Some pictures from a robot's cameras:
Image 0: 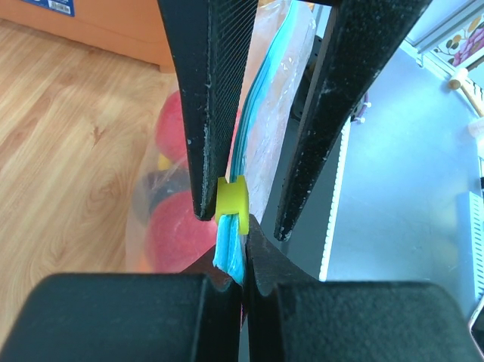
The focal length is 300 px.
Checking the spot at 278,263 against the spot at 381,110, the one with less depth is the spot at 278,263.
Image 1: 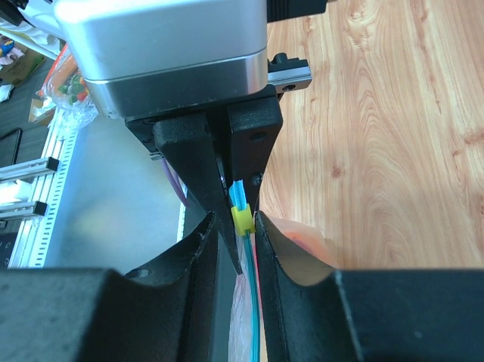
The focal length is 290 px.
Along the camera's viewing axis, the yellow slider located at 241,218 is 145 millimetres out.
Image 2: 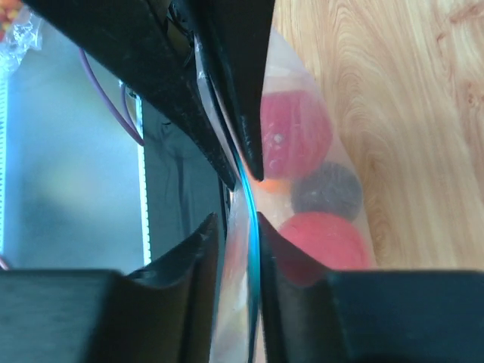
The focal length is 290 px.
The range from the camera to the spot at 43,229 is 507 millimetres.
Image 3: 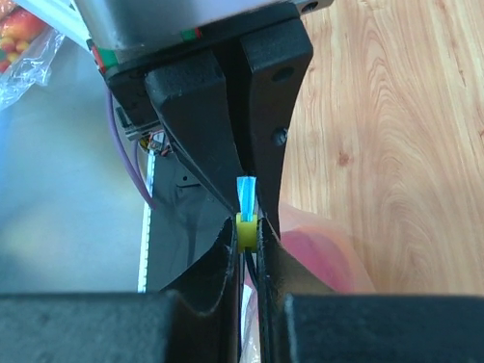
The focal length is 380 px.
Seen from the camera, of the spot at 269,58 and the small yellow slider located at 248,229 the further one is the small yellow slider located at 248,229.
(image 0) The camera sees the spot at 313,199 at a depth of 435 millimetres.
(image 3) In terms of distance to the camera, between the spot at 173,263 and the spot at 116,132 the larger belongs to the spot at 116,132.
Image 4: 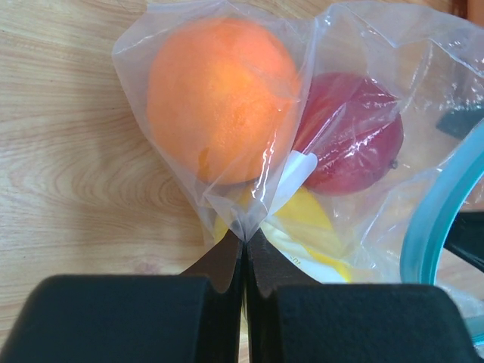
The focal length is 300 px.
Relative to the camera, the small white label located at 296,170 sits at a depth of 137 millimetres.
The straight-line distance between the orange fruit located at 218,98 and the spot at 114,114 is 69 millimetres.
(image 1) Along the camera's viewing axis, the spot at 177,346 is 61 millimetres out.
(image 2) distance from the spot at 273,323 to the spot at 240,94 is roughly 64 millimetres
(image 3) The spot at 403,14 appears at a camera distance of 444 millimetres.
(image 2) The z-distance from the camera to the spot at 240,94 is 87 millimetres.
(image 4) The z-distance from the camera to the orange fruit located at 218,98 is 120 millimetres.
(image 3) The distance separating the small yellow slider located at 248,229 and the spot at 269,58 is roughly 59 millimetres.
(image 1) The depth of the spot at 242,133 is 115 millimetres.
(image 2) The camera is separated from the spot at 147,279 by 69 millimetres.
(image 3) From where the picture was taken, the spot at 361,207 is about 390 millimetres away.
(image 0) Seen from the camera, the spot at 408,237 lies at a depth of 500 millimetres.
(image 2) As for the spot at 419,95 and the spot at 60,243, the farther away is the spot at 60,243.
